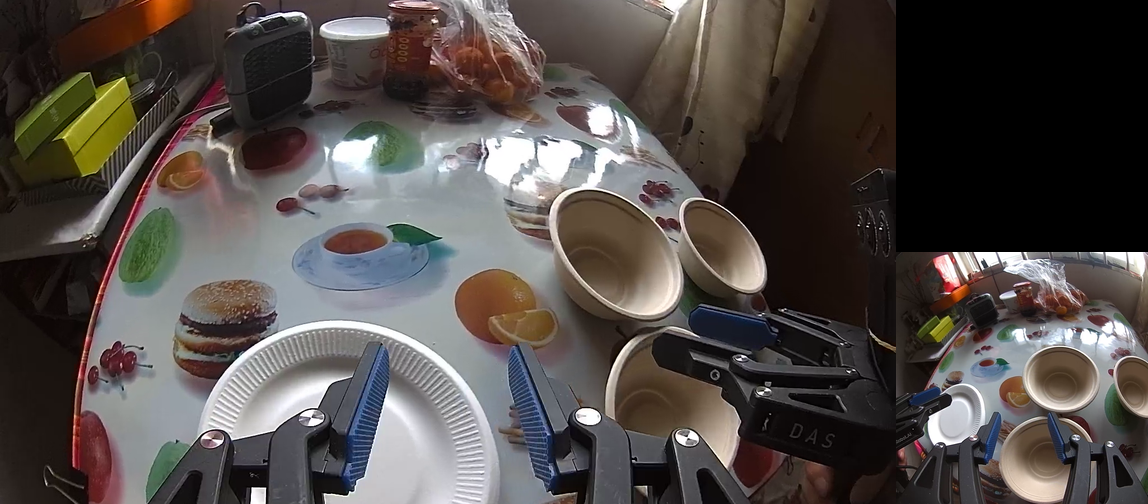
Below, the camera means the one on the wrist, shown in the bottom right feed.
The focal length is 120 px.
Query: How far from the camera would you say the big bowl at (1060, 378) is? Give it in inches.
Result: Approx. 9.2 in
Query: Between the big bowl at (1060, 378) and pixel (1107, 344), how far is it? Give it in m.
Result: Approx. 0.182 m
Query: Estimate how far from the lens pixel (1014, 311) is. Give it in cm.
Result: Approx. 46.1 cm
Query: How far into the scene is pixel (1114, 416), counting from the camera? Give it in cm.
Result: Approx. 16.4 cm
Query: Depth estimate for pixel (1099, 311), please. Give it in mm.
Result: Approx. 350 mm
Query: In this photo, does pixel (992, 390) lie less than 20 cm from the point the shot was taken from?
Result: No
